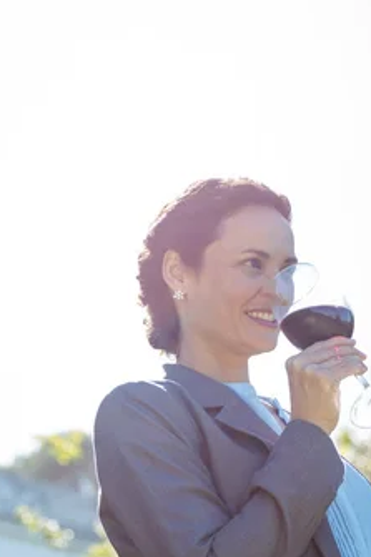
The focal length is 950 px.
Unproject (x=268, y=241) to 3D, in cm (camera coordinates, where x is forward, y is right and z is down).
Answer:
(224, 19, -9)

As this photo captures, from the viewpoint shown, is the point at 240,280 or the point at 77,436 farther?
the point at 77,436

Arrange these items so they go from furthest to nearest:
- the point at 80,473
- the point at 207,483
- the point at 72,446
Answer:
the point at 80,473 > the point at 72,446 > the point at 207,483

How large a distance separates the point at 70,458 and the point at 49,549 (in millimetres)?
16416

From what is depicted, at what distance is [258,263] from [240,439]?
44 centimetres

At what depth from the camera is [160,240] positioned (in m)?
2.43

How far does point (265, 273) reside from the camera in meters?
2.22

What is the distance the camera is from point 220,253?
2.25 m

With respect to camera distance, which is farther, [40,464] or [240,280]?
[40,464]

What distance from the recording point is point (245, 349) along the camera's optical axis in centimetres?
224

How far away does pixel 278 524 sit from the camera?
1715mm

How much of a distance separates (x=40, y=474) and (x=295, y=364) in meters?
57.9

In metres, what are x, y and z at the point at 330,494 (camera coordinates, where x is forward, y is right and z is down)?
(1.80, 0.27, 0.40)

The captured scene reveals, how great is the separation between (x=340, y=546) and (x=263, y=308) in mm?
552

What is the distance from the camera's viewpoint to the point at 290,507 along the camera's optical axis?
1722mm

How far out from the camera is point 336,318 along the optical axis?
7.05 feet

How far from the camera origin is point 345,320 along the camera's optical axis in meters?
2.16

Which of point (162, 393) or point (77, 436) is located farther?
point (77, 436)

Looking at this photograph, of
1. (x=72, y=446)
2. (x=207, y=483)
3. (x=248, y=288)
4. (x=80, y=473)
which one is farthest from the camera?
(x=80, y=473)

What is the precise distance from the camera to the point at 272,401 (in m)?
2.36

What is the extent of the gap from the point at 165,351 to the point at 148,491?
28.0 inches

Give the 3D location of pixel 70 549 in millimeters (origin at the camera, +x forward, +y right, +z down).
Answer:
(23642, -2852, 6730)

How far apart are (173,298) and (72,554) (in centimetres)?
2223
